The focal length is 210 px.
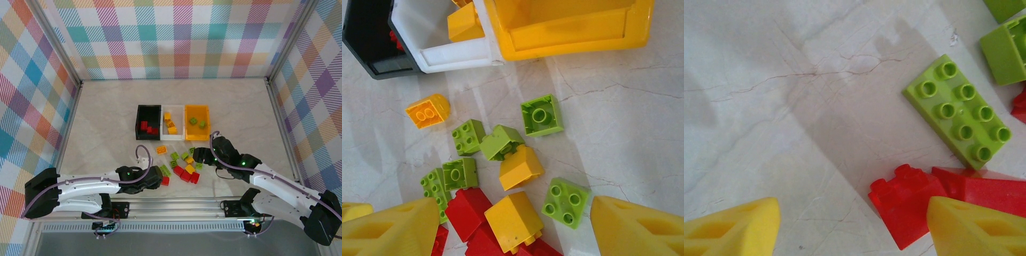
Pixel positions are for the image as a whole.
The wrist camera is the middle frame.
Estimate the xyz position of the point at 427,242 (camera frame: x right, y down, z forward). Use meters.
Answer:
(-0.033, 0.045, 0.082)

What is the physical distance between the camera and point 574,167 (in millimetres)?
190

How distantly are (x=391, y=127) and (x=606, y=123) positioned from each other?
0.316 metres

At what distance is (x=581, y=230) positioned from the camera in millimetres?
180

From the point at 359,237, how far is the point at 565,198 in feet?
0.466

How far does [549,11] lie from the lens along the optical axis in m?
0.217

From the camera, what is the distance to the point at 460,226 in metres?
0.203

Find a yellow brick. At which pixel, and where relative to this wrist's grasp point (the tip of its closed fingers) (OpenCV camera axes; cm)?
[516,221], offset (0.3, 4.3, 8.4)

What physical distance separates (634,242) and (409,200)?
0.297 meters

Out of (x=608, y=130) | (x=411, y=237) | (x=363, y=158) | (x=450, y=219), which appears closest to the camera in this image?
(x=411, y=237)

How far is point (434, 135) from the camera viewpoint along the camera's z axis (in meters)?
0.284

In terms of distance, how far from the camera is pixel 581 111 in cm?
19.3

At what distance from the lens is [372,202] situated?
0.333 meters

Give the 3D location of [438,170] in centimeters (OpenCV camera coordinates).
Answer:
(-9.0, 5.2, 26.1)

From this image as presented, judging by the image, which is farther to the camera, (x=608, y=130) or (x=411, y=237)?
(x=608, y=130)

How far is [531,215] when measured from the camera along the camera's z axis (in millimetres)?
191

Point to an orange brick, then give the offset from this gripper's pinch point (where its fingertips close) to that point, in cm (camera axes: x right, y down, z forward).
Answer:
[427,110], offset (-10.5, -5.7, 16.8)

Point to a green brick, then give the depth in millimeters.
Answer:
(566, 200), 170 millimeters

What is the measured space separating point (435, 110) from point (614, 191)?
0.689 ft

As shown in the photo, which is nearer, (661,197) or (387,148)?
(661,197)
